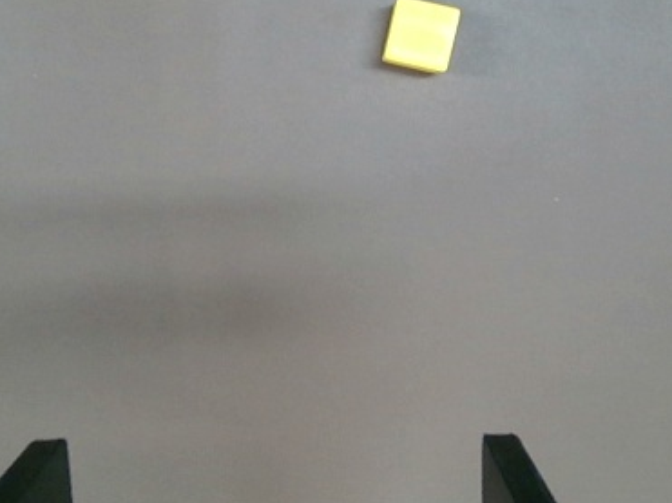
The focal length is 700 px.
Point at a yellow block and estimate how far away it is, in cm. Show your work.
Location: (421, 37)
Edge pixels: (414, 67), (429, 2)
Span in pixels = √((429 − 414)² + (67 − 2)²) = 67 px
True span ≈ 5.0 cm
Depth = focal length × true span ÷ span in pixels = 700 × 5.0 ÷ 67 = 52.2 cm
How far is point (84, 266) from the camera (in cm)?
62.0
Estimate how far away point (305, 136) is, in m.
0.595
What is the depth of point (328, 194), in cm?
60.2
